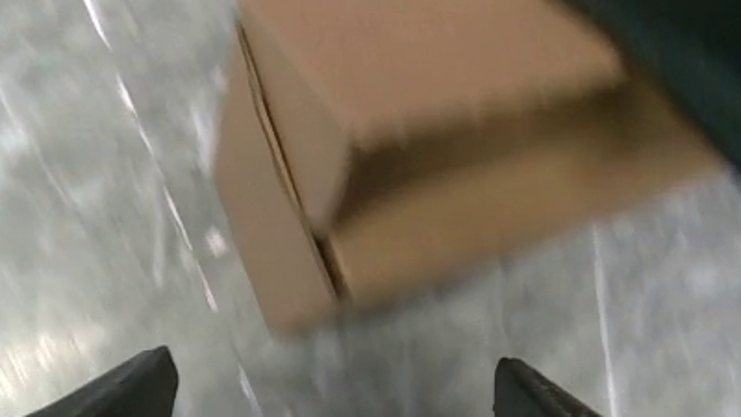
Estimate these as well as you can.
how far is the plain brown cardboard paper box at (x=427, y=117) away from the gripper tips
Answer in a sentence.
Measured at the fingertips, my distance to the plain brown cardboard paper box is 5.6 cm.
